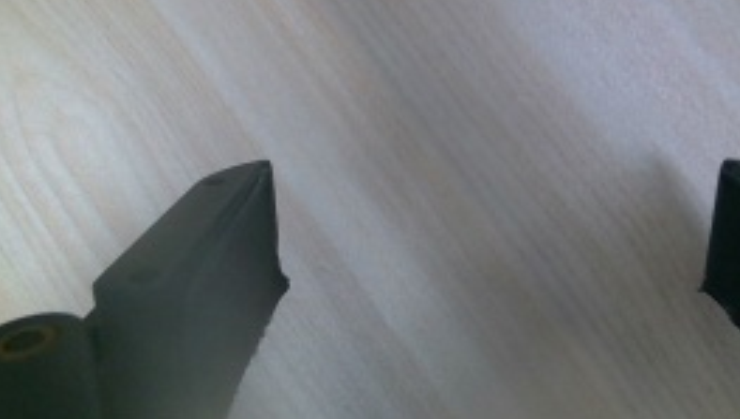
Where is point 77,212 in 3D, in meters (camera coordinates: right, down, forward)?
(-0.066, 0.000, 0.148)

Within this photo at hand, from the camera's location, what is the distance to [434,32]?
12.3 cm

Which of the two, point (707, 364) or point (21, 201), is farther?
point (21, 201)

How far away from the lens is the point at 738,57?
109 millimetres

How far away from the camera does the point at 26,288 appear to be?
0.15m

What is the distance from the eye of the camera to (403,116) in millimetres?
127

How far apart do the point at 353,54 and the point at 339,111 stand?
1.2 centimetres

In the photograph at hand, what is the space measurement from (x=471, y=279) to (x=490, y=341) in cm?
1.4

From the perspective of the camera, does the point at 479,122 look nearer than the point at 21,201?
Yes

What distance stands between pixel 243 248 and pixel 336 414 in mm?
65

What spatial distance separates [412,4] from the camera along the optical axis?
123mm

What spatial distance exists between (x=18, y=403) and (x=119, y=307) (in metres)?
0.01

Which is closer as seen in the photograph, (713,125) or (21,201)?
(713,125)

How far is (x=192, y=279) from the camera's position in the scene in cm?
7.2

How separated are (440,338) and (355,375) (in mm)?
20

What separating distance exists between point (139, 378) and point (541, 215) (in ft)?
0.27

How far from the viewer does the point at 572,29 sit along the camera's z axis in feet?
0.38

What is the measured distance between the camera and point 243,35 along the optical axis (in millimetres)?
133

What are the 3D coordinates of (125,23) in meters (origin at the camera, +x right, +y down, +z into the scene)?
(-0.054, -0.041, 0.139)

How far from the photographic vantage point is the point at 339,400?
5.45 inches

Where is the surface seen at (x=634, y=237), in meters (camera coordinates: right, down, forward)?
(0.053, 0.006, 0.119)
